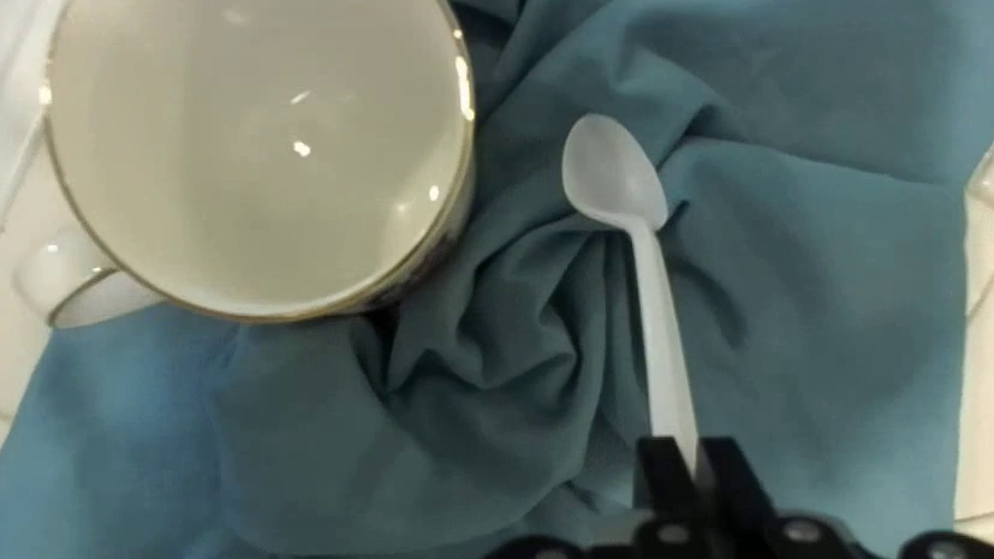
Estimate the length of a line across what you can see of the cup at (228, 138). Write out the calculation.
Actual size ≈ 9.2 cm
Endpoints: (47, 138), (471, 138)
Size in the image = 471 − 47 = 424 px
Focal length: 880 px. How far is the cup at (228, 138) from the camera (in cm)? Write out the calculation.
Distance from the camera = focal length × actual size ÷ size in the image = 880 × 9.2 ÷ 424 = 19.1 cm
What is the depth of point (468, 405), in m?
0.263
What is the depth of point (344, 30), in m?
0.194
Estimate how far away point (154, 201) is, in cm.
19.7
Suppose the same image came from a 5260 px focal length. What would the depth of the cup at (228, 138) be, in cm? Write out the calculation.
Distance from the camera = focal length × actual size ÷ size in the image = 5260 × 9.2 ÷ 424 = 114.1 cm
